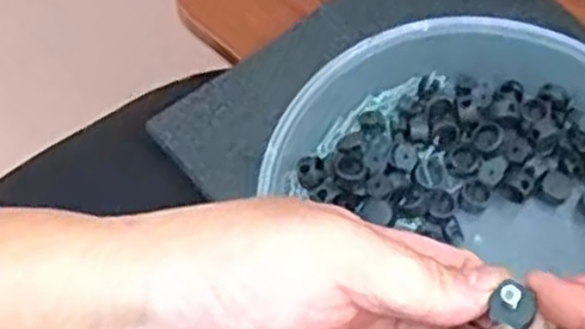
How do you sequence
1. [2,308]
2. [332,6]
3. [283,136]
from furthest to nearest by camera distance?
1. [332,6]
2. [283,136]
3. [2,308]

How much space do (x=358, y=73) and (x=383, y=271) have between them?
24.7cm

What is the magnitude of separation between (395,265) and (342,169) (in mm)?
213

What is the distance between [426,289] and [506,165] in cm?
24.5

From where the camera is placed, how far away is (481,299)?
9.91 inches

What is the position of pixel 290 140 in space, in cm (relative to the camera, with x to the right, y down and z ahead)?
(-0.1, -1.3, 45.1)

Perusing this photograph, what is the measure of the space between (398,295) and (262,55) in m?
0.297

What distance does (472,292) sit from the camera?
252 mm

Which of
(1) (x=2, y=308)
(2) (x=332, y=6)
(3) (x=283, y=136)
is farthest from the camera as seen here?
(2) (x=332, y=6)

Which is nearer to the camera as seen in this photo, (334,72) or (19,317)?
(19,317)

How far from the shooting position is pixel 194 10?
559 millimetres

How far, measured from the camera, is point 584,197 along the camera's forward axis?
472 millimetres

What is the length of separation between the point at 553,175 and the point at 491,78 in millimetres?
70

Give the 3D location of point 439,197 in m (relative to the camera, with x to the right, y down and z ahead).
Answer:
(0.080, 0.018, 0.465)

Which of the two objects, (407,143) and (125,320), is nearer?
(125,320)

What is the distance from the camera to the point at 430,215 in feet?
1.491

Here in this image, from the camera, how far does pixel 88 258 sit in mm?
233

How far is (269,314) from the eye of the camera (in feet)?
0.753

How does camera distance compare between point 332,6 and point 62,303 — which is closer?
point 62,303

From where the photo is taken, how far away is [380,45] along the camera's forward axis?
47.4cm

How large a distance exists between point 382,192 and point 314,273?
22.5cm

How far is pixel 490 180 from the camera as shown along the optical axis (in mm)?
472

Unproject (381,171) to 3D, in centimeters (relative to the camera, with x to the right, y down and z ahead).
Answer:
(4.8, 0.4, 46.1)
